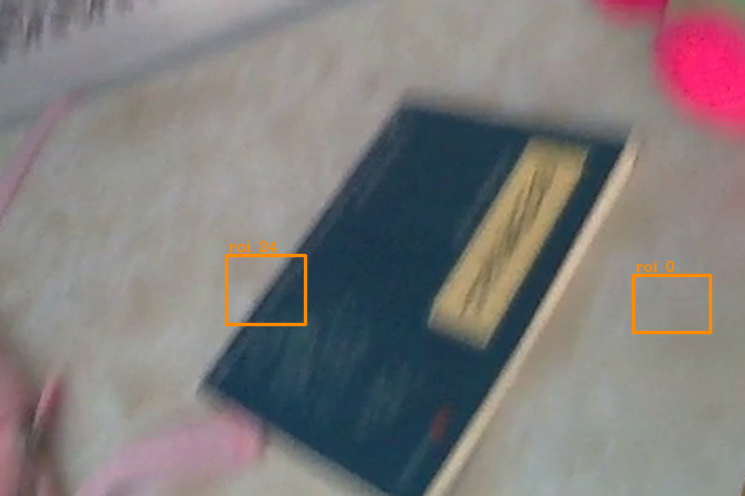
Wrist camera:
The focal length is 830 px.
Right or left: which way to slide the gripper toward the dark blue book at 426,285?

right

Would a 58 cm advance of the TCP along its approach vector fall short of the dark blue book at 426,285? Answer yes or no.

no

